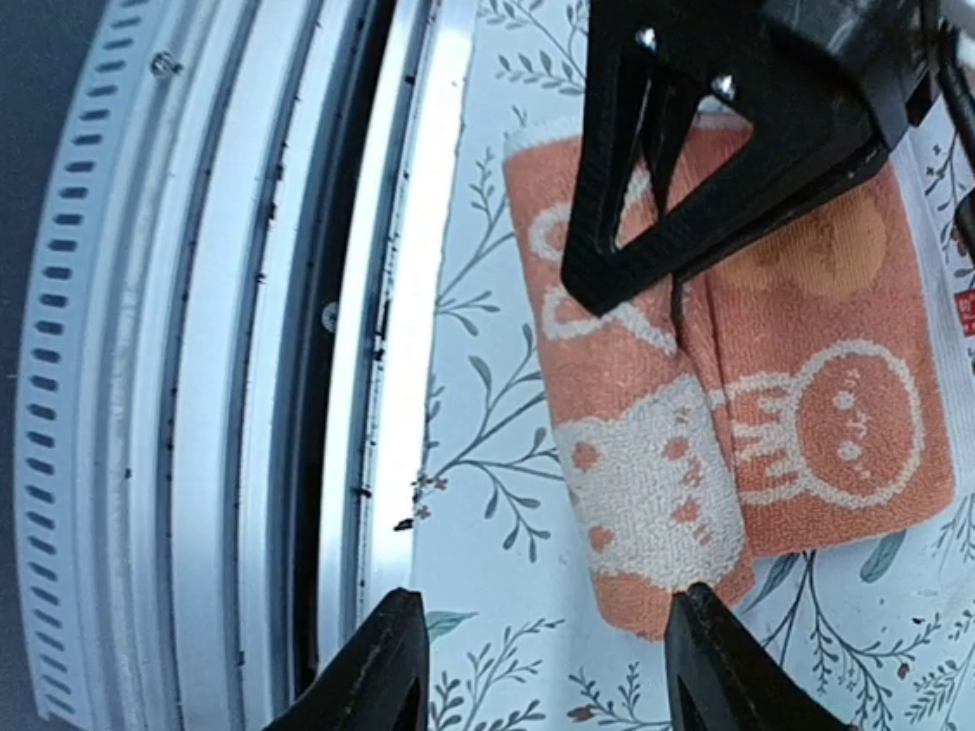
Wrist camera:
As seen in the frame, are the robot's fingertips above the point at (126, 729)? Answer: Yes
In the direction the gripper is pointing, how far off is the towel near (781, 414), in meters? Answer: 0.065 m
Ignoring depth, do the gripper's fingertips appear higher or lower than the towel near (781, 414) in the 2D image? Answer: Lower
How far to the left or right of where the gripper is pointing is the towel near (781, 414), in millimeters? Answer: Right: 67 mm
